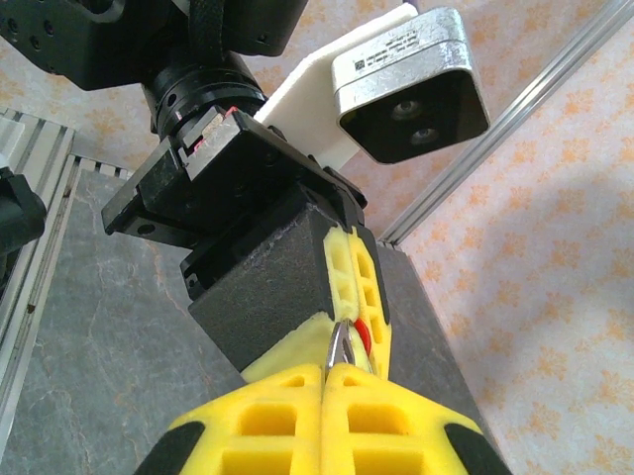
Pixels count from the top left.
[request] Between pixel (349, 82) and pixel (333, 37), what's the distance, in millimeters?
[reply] 562mm.
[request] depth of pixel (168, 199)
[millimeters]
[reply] 124mm.
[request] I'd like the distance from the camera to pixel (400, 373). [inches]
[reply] 26.3in.
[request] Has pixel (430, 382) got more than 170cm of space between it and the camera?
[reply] No.
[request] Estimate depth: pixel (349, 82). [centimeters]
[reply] 11.8cm.
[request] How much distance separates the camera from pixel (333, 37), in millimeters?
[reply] 612mm.
